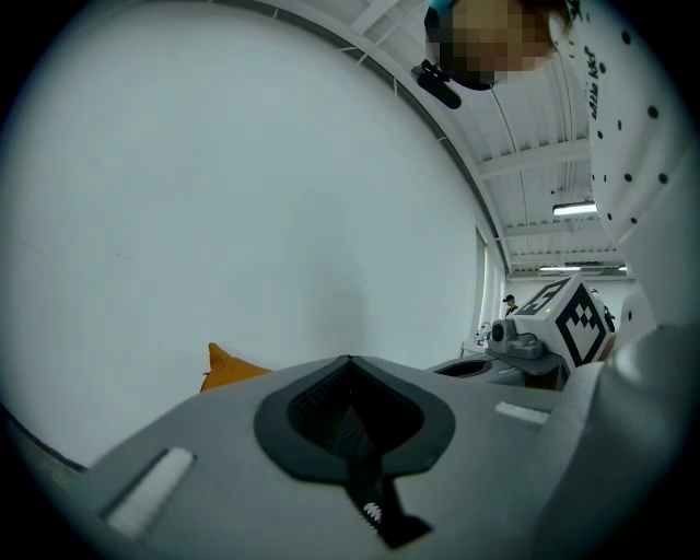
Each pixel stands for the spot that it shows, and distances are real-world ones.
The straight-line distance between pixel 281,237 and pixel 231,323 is 28 cm.
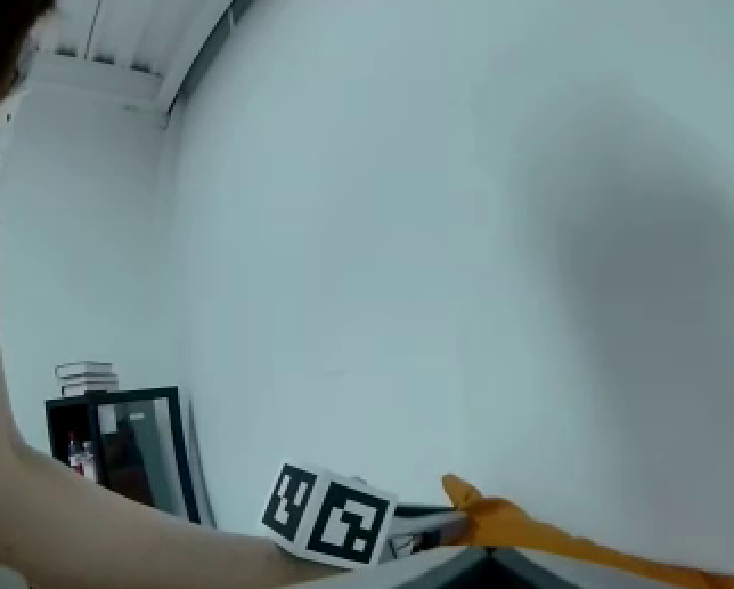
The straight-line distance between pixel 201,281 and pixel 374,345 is 100 cm.
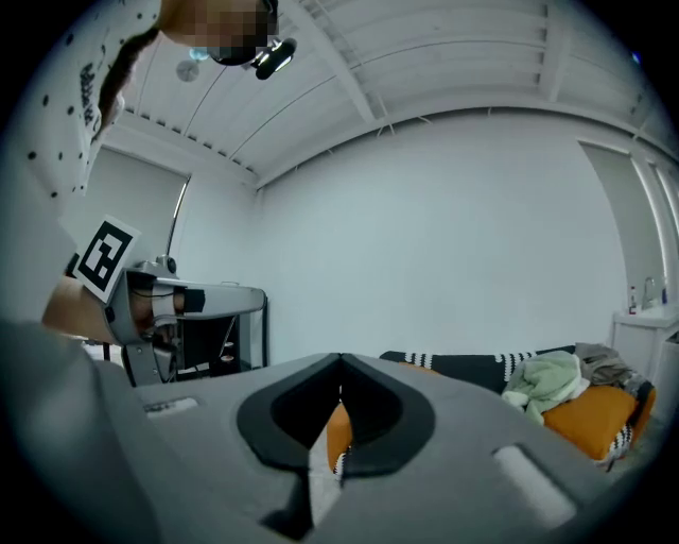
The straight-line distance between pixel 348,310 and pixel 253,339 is 130 cm.
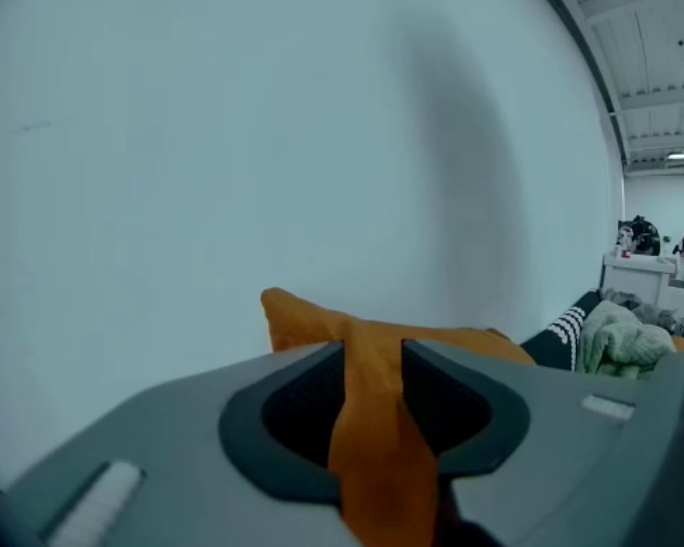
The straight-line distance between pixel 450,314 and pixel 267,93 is 37 cm.
